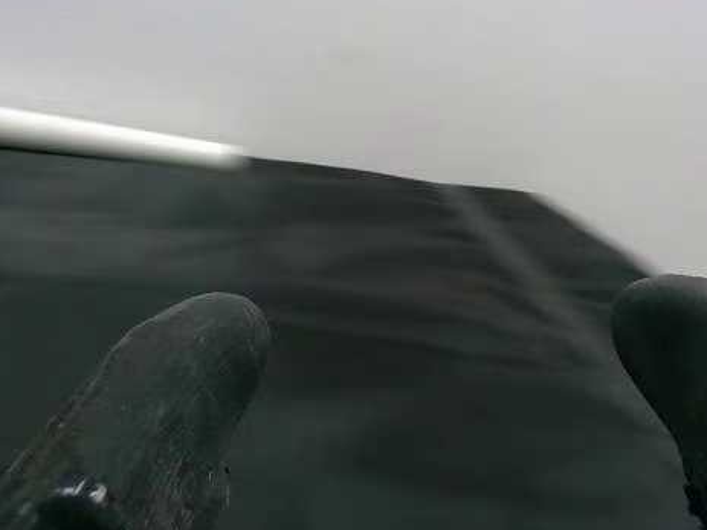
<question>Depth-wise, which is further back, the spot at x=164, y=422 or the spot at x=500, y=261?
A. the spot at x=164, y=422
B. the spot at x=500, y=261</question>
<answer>B. the spot at x=500, y=261</answer>
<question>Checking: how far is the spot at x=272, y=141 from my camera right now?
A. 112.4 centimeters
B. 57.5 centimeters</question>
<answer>B. 57.5 centimeters</answer>
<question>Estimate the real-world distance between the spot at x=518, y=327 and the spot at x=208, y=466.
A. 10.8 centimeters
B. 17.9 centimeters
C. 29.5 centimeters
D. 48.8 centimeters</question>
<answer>C. 29.5 centimeters</answer>
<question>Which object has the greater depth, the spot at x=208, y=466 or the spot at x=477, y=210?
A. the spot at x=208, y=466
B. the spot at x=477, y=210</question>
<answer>B. the spot at x=477, y=210</answer>
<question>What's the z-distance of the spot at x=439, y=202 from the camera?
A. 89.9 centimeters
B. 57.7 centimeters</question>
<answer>B. 57.7 centimeters</answer>
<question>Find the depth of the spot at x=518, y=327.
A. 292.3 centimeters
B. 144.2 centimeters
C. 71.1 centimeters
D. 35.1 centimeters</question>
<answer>D. 35.1 centimeters</answer>
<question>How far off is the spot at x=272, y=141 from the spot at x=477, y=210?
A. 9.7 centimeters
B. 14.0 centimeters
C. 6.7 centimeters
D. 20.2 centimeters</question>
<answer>D. 20.2 centimeters</answer>
